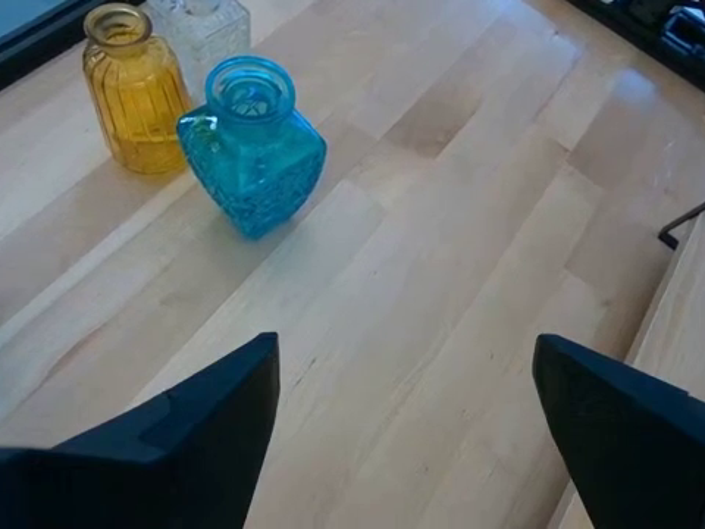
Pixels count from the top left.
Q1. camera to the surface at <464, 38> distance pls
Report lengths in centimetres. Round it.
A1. 48 cm

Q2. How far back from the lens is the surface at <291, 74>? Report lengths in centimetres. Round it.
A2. 42 cm

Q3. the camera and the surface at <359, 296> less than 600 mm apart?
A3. yes

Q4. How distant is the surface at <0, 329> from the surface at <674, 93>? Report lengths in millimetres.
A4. 651 mm

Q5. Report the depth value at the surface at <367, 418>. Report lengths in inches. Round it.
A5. 13 in

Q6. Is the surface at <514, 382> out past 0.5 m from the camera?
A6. no

